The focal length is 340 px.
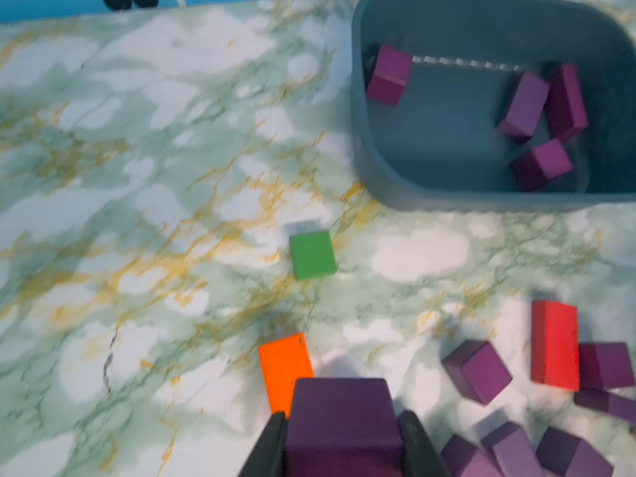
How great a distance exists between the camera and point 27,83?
0.258m

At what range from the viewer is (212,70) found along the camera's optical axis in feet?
0.916

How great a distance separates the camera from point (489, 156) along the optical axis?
294 mm

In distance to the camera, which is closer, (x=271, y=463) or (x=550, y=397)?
(x=271, y=463)

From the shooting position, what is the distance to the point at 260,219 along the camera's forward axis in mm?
257

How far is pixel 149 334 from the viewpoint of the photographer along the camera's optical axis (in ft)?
0.756

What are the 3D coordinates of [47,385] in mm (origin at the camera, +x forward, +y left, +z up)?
(217, 165, -84)

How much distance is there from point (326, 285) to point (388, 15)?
202 millimetres

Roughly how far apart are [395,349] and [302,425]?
0.617ft

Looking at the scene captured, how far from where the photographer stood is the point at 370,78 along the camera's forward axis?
28.1 centimetres

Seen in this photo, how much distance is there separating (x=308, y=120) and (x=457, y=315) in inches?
7.50

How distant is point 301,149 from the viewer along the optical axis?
0.274m

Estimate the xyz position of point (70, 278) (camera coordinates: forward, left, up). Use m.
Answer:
(0.232, 0.162, -0.025)

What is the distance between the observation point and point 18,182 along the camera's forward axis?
242mm

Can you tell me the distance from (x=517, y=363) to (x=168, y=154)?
30.9cm

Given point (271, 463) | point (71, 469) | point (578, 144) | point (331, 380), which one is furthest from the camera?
point (578, 144)

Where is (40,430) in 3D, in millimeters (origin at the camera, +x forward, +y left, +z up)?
(212, 165, -107)

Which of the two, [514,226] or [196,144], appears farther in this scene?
[514,226]

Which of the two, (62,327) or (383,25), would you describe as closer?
(62,327)

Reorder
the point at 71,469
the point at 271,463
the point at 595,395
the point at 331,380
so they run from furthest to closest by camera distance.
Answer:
1. the point at 595,395
2. the point at 71,469
3. the point at 331,380
4. the point at 271,463

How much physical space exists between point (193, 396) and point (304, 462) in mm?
182

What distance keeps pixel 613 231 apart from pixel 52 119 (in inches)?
18.55

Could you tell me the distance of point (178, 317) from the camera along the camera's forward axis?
235 millimetres
